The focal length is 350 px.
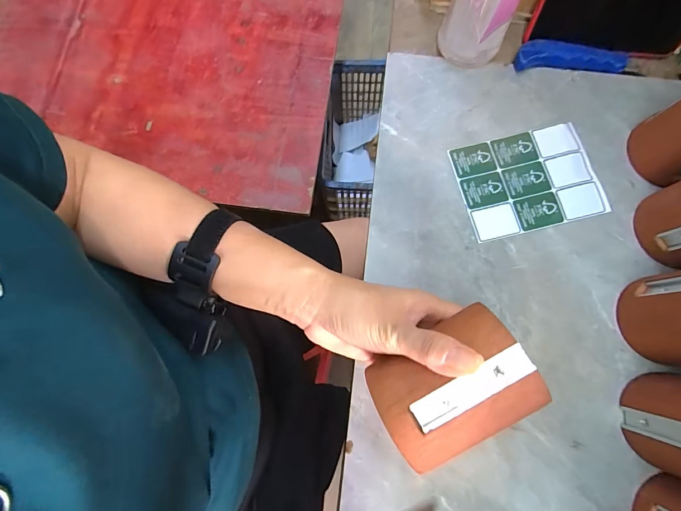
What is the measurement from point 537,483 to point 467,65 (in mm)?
408

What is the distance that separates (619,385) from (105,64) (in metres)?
0.945

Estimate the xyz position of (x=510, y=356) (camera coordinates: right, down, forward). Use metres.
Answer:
(0.106, 0.063, 0.219)

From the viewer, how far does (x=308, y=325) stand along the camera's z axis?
0.901 feet

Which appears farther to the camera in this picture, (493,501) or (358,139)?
(358,139)

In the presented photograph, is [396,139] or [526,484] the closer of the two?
[526,484]

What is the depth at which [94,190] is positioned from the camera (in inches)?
9.92

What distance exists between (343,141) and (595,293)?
901 mm

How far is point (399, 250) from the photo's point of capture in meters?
0.337

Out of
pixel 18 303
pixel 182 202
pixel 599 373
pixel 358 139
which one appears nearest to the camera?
pixel 18 303

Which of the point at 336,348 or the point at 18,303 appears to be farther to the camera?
the point at 336,348

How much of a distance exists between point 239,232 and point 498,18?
316mm

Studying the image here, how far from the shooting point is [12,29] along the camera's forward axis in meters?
0.740

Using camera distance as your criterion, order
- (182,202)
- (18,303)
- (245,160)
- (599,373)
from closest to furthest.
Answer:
(18,303) < (182,202) < (599,373) < (245,160)

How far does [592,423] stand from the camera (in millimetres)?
305

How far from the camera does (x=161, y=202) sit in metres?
0.265

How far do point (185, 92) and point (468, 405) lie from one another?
2.327 feet

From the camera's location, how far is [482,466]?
297 millimetres

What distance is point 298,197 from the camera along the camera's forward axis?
0.617 meters

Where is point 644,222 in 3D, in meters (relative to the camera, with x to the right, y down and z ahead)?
(0.287, -0.031, 0.330)

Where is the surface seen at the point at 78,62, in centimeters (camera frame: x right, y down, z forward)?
(-52.8, -38.9, 70.7)

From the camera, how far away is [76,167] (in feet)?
0.822

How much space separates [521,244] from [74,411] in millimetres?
355
